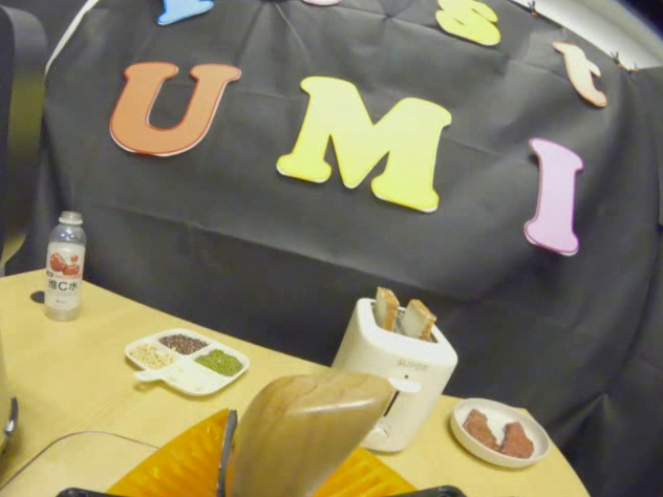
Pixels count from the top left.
the spot at pixel (56, 339) depth from viewpoint: 36.7 centimetres
the white divided dish located at (187, 360) distance from the wooden spoon located at (293, 453): 44.0 centimetres
the wooden spoon located at (293, 453) range from camera: 6.1 centimetres
true distance the wooden worktop located at (83, 369) to the small white plate located at (500, 432): 64.5 centimetres
